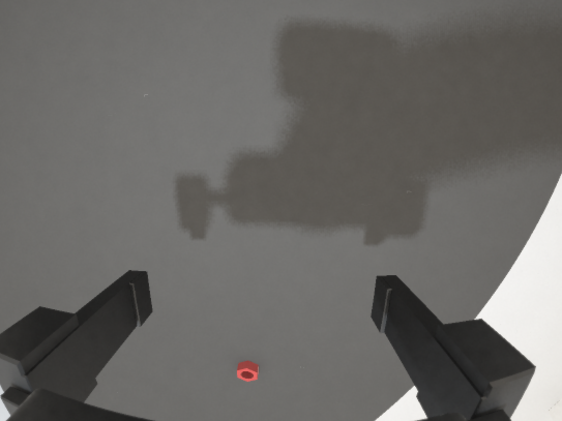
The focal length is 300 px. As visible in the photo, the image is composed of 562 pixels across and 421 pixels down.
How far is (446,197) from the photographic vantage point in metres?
0.189

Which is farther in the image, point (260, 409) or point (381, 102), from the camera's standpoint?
point (260, 409)

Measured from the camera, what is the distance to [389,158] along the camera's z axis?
0.182 metres

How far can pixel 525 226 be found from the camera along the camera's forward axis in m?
0.193

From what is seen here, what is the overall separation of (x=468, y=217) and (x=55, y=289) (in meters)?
0.390

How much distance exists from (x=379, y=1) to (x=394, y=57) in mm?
38

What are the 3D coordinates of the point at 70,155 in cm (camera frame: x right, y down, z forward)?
(-16.4, -4.4, 19.0)

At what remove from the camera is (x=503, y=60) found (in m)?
0.150

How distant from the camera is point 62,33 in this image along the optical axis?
15.4cm

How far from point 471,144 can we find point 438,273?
4.06 inches

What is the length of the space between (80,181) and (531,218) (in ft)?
1.221

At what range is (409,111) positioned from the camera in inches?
6.70

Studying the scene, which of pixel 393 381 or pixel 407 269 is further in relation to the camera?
pixel 393 381

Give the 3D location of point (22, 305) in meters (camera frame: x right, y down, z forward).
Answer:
(-0.328, 0.119, 0.263)

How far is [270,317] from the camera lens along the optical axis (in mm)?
234

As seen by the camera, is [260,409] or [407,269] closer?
[407,269]

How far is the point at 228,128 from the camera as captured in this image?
0.593 feet

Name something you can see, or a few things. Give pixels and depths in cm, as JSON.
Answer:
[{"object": "nut", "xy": [247, 366], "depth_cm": 25.0}]
